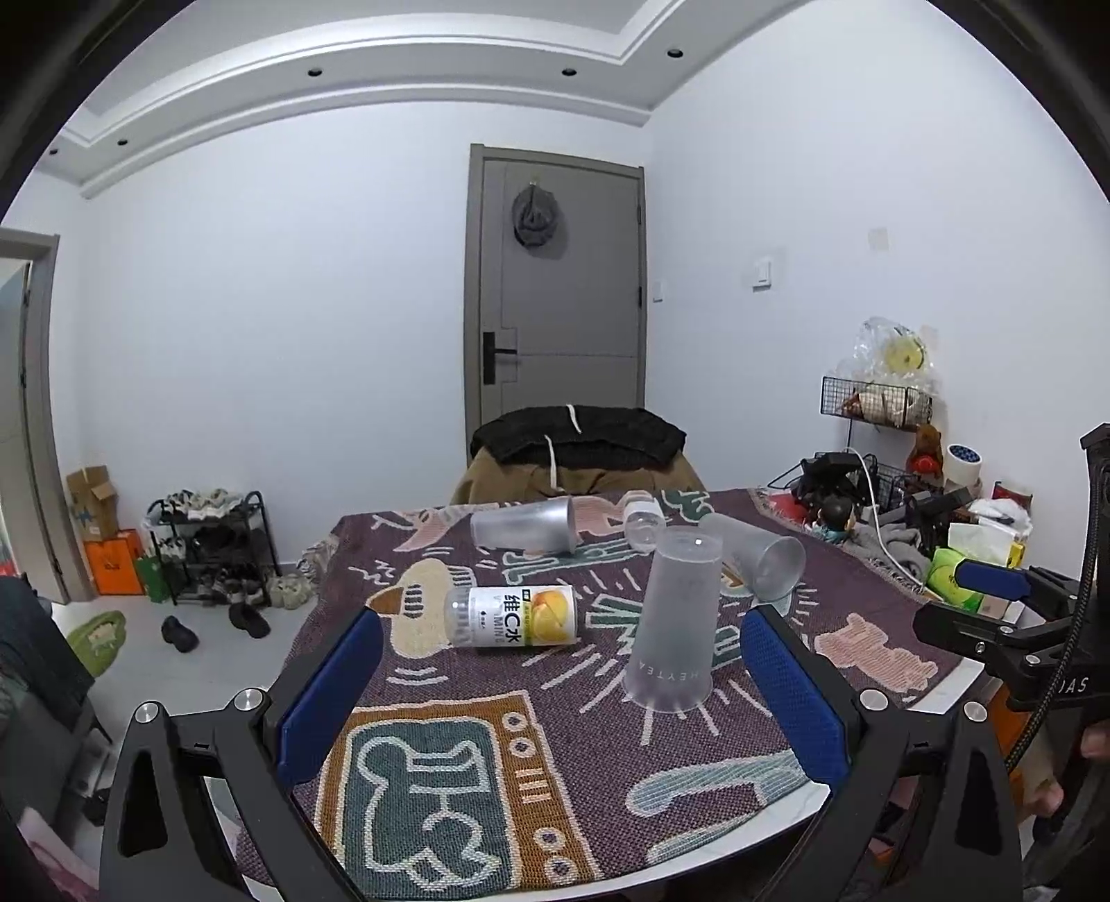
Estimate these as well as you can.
Prompt: Down or up in the picture: which way must the labelled mango drink bottle go to end up at the patterned cloth near (479,771)?
Response: down

Prompt: Looking at the labelled mango drink bottle, would the patterned cloth near (479,771) have to come closer to the camera or go farther from it to end up there?
Response: farther

Prompt: Which way across the photo must the labelled mango drink bottle be dragged so that it reaches the frosted plastic cup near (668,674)? Answer right or left.
Response: right

Prompt: Which way along the image's horizontal axis does the frosted plastic cup need to go to meet the patterned cloth near (479,771)? Reply with left or right.
Response: left

